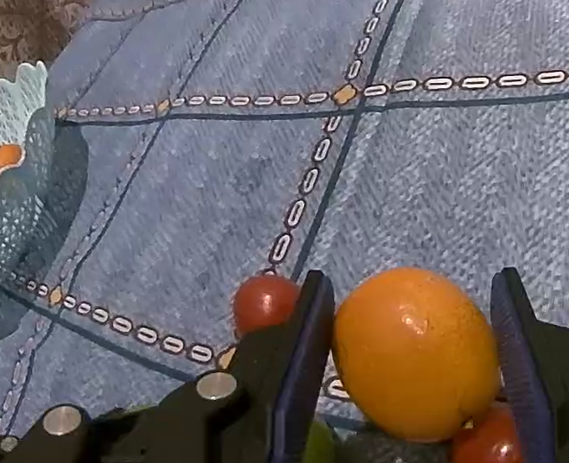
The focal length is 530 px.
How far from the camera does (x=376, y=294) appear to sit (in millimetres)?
117

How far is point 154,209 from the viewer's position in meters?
0.26

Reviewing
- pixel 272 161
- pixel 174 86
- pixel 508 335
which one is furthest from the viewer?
pixel 174 86

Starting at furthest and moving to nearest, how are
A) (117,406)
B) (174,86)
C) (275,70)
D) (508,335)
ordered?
(174,86)
(275,70)
(117,406)
(508,335)

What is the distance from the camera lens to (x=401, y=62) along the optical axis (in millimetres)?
232

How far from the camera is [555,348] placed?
0.277ft

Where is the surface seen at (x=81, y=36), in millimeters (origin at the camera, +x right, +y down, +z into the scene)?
(-208, -178, 472)

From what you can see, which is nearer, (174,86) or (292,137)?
(292,137)

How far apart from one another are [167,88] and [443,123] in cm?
19.1

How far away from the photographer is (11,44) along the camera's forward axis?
516 mm

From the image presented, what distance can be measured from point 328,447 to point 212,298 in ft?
0.29

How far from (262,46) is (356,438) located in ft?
0.74

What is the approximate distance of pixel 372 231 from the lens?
191mm

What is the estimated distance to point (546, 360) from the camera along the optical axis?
0.08 meters

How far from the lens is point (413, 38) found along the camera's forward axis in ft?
0.78

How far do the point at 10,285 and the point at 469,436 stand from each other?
0.28 meters

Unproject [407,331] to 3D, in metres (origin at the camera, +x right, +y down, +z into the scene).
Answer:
(0.025, 0.022, 0.110)

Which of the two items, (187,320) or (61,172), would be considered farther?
(61,172)

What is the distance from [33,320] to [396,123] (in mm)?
215

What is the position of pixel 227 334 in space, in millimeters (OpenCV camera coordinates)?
(-22, 39, 199)

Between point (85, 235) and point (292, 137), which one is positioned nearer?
point (292, 137)

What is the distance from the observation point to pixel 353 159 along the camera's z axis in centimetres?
21.5

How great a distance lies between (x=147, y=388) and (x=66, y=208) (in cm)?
15.0
